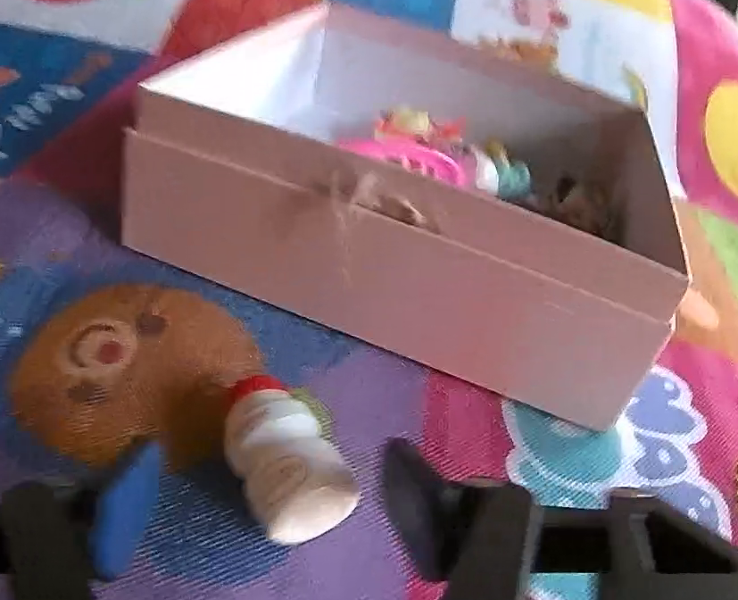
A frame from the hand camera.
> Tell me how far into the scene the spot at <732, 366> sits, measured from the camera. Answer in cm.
28.5 centimetres
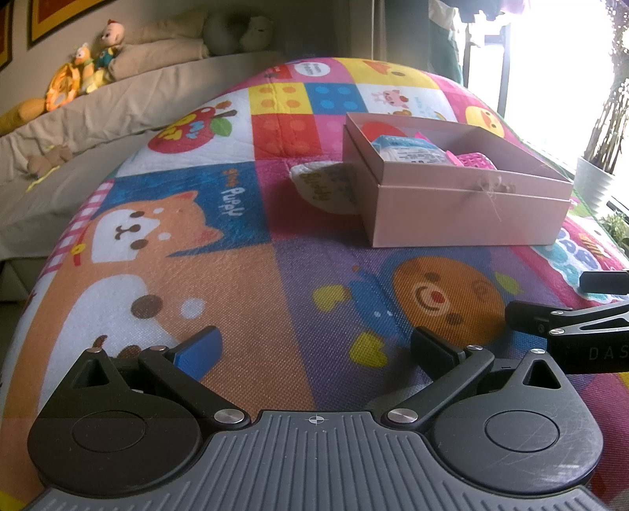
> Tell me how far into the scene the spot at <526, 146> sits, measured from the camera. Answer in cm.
50.9 centimetres
